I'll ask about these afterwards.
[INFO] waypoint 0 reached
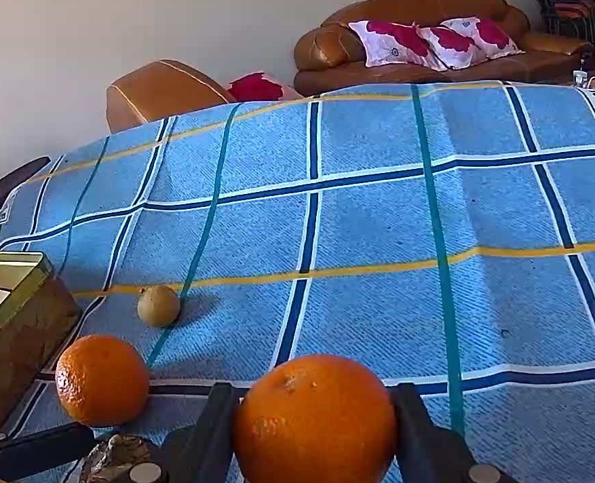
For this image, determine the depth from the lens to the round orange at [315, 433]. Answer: 8.9 cm
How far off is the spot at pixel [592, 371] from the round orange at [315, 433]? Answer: 13.2 cm
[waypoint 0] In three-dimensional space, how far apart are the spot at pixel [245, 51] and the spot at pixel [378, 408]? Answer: 267.2 cm
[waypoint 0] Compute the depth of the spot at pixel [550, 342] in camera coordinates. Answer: 15.6 cm
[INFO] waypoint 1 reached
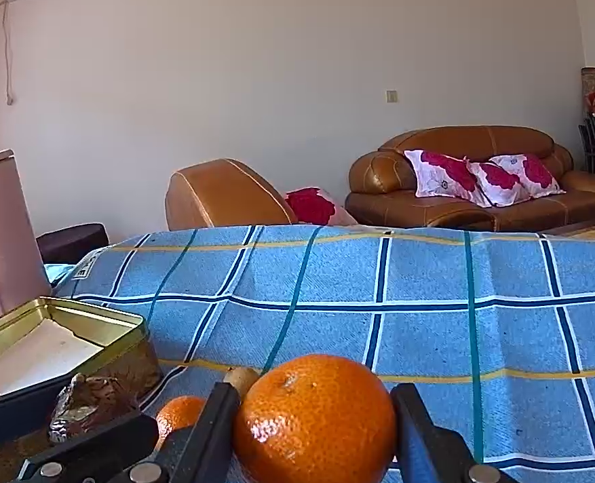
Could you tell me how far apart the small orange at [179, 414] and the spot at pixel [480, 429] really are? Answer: 17.4 cm
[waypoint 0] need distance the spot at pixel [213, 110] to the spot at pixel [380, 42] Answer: 209.3 cm
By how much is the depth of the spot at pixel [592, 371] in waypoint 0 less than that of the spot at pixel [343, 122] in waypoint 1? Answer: 262.4 cm
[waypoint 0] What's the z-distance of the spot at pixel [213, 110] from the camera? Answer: 36.8 cm
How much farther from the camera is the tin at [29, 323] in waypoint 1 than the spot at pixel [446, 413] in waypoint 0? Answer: 23.7 cm
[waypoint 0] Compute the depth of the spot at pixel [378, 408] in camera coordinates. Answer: 9.5 cm
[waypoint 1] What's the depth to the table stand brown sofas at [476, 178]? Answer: 237.1 cm
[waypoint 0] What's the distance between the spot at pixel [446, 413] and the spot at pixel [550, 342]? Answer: 6.1 cm
